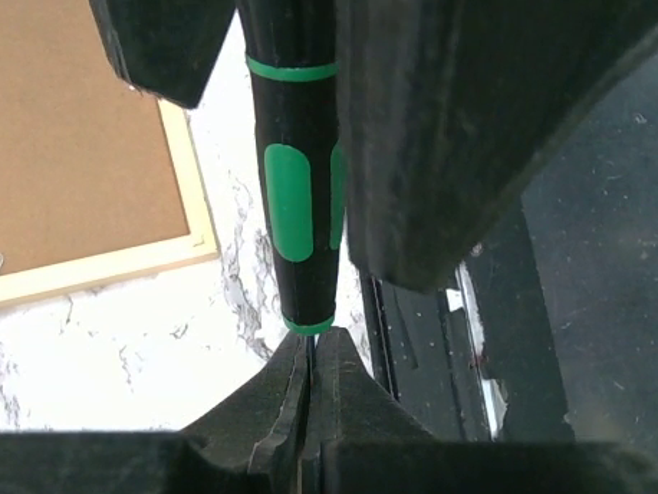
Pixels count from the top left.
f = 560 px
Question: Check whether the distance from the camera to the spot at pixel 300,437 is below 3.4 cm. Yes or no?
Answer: no

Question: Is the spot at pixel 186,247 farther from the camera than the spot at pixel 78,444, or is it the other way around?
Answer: the spot at pixel 186,247

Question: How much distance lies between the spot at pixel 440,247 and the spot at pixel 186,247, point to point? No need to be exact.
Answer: about 32 cm

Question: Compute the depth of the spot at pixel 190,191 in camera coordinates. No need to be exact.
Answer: about 37 cm

